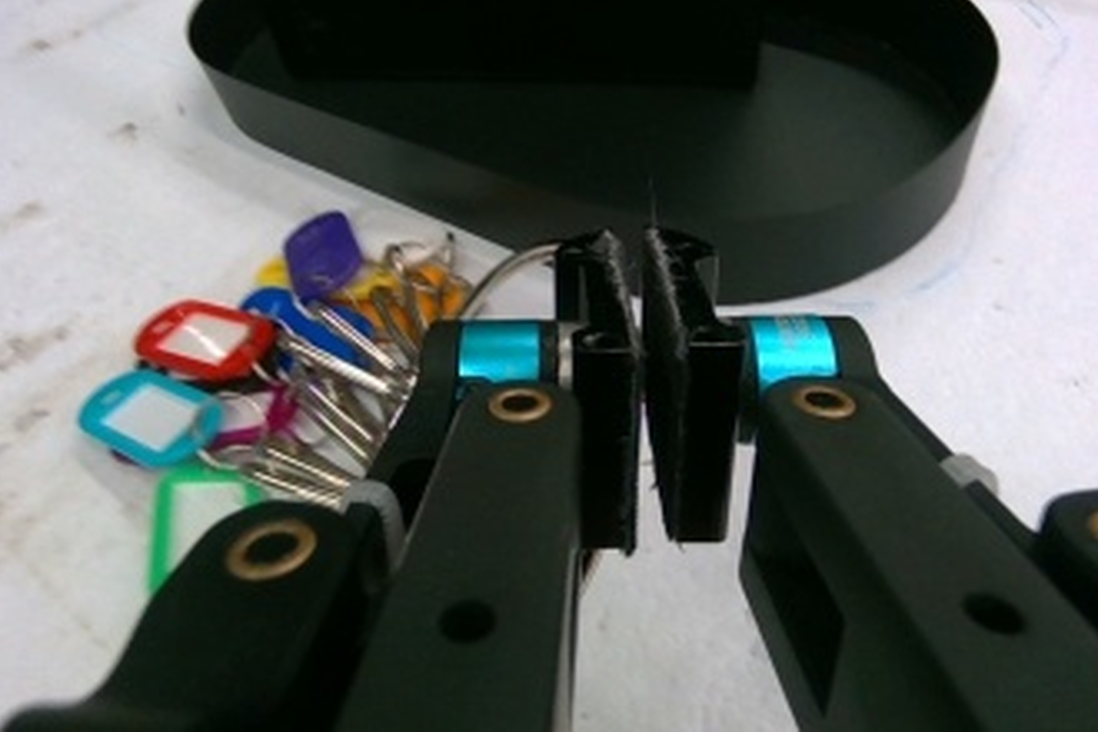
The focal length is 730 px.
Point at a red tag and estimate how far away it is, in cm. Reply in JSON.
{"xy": [201, 337], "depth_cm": 19.1}
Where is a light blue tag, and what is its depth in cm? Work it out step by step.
Position in the image: (144, 417)
Opposite edges: (130, 460), (170, 379)
Size in pixels = √((170 − 130)² + (460 − 379)²) = 90 px
Actual size ≈ 2.2 cm
Depth = focal length × actual size / size in pixels = 730 × 2.2 / 90 = 17.8 cm
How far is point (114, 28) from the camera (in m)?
0.356
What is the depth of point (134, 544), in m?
0.166
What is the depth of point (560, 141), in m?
0.245
